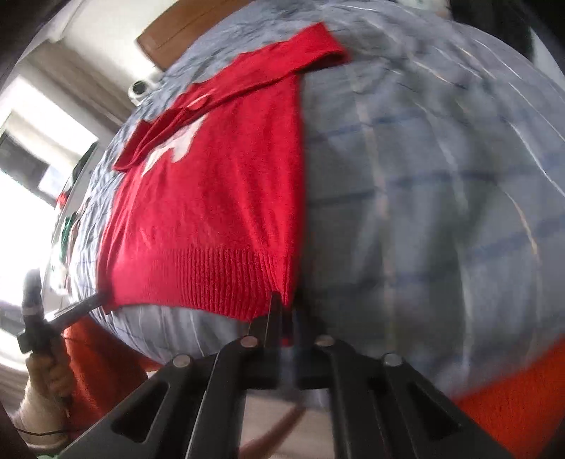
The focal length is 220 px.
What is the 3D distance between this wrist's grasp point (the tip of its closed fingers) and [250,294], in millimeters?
22

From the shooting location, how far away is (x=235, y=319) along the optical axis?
0.458 ft

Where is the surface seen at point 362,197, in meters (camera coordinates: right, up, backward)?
(0.045, 0.026, -0.117)

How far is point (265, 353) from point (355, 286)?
58 mm

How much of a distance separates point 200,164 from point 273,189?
0.310ft

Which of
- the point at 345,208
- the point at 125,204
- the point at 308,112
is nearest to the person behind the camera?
the point at 345,208

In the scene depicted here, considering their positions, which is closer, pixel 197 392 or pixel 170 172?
pixel 197 392

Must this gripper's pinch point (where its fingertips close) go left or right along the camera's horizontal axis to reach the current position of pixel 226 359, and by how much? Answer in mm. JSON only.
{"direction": "left", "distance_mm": 22}

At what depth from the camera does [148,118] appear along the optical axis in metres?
0.481

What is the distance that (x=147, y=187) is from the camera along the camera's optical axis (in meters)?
0.225

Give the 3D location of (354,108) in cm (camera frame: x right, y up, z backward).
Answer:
(5.6, 10.6, -14.3)

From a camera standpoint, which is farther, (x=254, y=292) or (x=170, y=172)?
(x=170, y=172)

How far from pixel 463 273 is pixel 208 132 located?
10.01 inches

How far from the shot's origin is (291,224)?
0.126m

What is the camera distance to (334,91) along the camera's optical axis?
163 millimetres

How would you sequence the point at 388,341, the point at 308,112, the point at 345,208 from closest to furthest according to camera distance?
the point at 388,341, the point at 345,208, the point at 308,112

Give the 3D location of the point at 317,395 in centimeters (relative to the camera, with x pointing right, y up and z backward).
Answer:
(2.4, -10.7, -12.3)

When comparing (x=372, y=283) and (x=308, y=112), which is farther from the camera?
(x=308, y=112)

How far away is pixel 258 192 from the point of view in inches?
5.67

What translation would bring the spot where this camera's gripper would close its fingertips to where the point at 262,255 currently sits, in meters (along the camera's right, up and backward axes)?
(-0.014, 0.029, -0.003)

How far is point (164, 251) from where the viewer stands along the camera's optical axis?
17.5 centimetres

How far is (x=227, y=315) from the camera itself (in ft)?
0.453

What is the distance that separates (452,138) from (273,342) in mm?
160

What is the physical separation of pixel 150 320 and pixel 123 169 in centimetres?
31.8

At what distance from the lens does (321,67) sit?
194 millimetres

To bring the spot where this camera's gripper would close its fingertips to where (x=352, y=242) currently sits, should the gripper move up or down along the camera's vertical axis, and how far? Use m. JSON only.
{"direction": "up", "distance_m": 0.037}

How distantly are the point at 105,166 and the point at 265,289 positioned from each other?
852 millimetres
